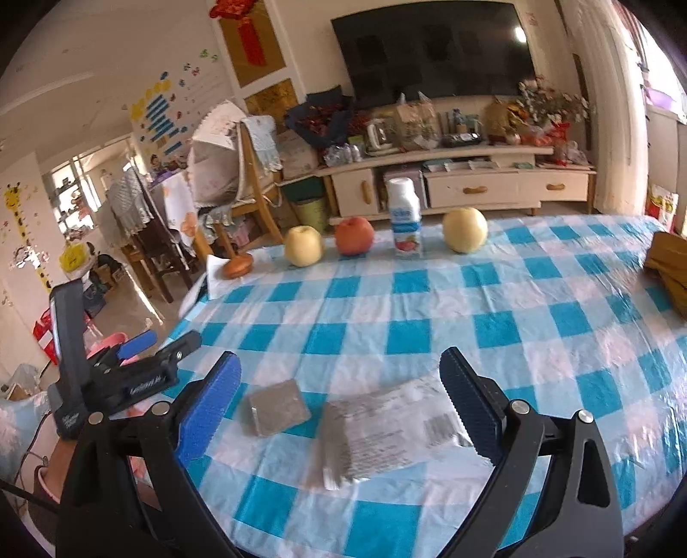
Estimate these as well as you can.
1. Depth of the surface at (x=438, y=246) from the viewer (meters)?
The surface at (x=438, y=246) sits about 0.454 meters away.
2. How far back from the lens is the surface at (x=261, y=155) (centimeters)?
I'd estimate 134.9 centimeters.
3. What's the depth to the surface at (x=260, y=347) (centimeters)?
That's 36.3 centimeters.
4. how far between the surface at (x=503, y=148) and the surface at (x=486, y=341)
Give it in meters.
Roughly 1.350 meters in a straight line.
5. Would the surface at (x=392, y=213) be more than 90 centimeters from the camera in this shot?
no
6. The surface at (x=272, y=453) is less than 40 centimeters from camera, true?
yes
